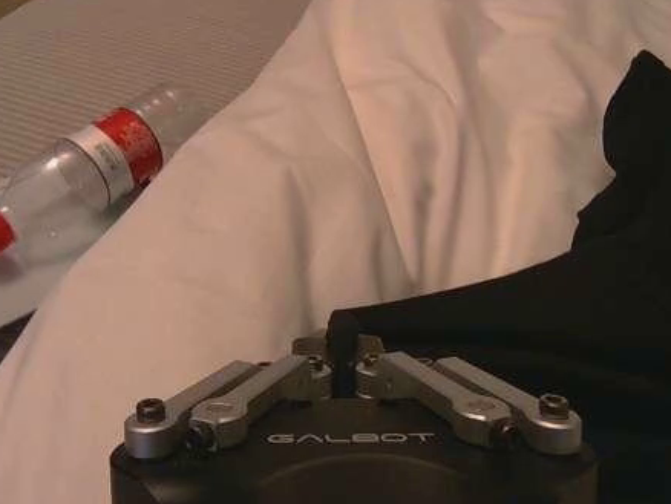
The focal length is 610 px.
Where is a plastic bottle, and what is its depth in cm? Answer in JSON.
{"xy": [98, 166], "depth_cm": 46.5}
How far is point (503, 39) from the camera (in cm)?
42.4
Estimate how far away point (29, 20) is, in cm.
73.1
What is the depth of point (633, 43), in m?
0.431
